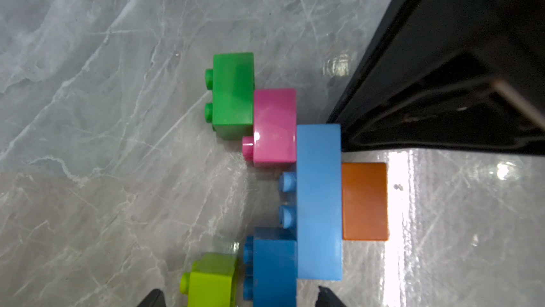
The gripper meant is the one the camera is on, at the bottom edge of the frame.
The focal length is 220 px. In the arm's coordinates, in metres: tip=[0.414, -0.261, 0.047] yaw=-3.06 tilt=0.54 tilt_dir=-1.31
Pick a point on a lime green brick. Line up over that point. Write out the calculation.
Lime green brick: at (208, 285)
Going straight down, the gripper lands at: (243, 294)
Offset right in the image ≈ -0.016 m
Offset up in the image ≈ 0.004 m
Image right, in the arm's axes = (cos(yaw), sin(yaw)) = (cos(-3.06), sin(-3.06)) = (-0.997, -0.082)
Image up, in the arm's axes = (-sin(yaw), cos(yaw)) = (0.082, -0.997)
Move = offset right · image right + offset up · image up = -0.016 · (-0.997, -0.082) + 0.004 · (0.082, -0.997) = (0.016, -0.003) m
New position = tip + move = (0.414, -0.261) + (0.016, -0.003) = (0.430, -0.264) m
Length of the move = √(0.016² + (-0.003)²) = 0.016 m
Lined up before moving (within 0.02 m)? 0.016 < 0.02, so yes
